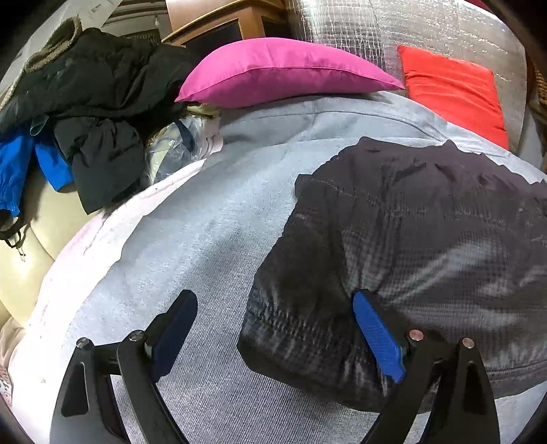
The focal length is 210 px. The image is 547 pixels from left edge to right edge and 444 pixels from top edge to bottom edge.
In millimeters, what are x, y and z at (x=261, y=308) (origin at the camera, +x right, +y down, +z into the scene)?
(-5, 36, 99)

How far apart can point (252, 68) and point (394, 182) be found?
0.907 ft

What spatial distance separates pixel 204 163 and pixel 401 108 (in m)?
0.428

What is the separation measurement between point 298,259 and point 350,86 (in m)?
0.365

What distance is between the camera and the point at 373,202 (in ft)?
0.447

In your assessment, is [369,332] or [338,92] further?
[338,92]

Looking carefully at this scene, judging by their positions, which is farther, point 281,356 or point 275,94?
point 275,94

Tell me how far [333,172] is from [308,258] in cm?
9.8

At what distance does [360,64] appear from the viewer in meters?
0.266

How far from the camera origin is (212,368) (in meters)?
0.119

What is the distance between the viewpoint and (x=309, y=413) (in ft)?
0.289

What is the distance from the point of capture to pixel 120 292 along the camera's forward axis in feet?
0.620

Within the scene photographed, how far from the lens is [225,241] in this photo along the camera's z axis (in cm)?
20.0

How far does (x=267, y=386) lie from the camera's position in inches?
4.19

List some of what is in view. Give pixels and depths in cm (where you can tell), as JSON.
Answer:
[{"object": "bare grey sheet", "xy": [191, 239], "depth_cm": 21.7}, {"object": "red pillow", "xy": [454, 92]}, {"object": "pink pillow", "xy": [283, 73], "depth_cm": 27.3}, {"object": "jacket", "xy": [410, 246], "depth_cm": 10.2}]

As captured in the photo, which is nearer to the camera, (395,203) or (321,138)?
(395,203)

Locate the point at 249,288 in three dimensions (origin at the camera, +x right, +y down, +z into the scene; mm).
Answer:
(-17, 42, 159)

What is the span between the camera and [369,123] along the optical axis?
1.036 feet
